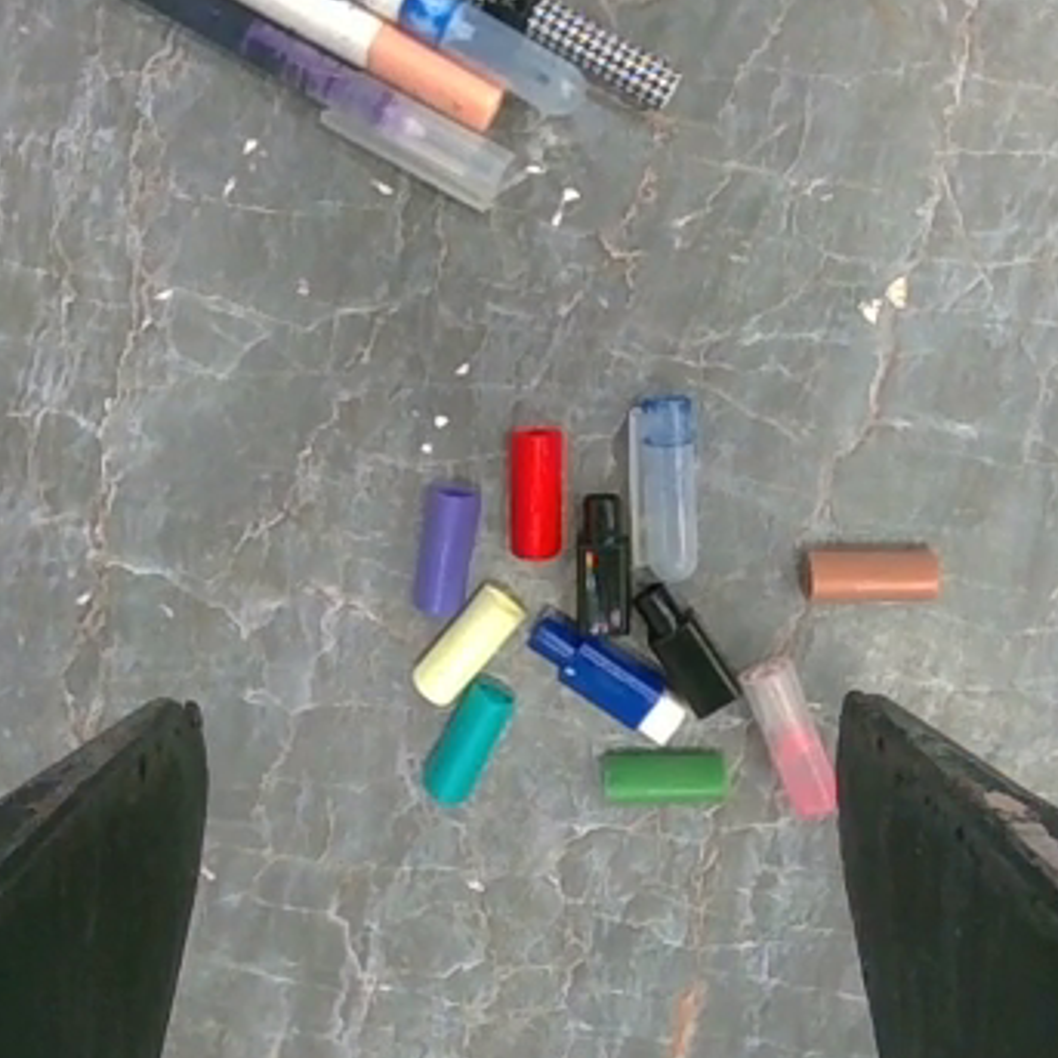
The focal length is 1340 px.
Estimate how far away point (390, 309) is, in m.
0.316
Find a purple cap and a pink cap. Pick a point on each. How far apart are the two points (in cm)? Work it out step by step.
Purple cap: at (451, 504), depth ≈ 31.5 cm
Pink cap: at (778, 710), depth ≈ 32.0 cm
Difference in the image plane ≈ 9.2 cm
Depth difference = 32.0 − 31.5 = 0.5 cm
Total distance = √(difference in the image plane² + depth difference²) = √(9.2² + 0.5²) = 9.2 cm
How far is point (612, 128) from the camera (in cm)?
30.4
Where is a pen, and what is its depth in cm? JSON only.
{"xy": [371, 115], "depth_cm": 29.8}
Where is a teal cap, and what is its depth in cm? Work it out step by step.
Position in the image: (451, 766)
Edges: (438, 799), (496, 683)
Apparent span = √((496 − 438)² + (799 − 683)²) = 130 px
True span ≈ 3.3 cm
Distance from the camera = focal length × true span ÷ apparent span = 1340 × 3.3 ÷ 130 = 34.0 cm
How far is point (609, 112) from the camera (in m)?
0.303
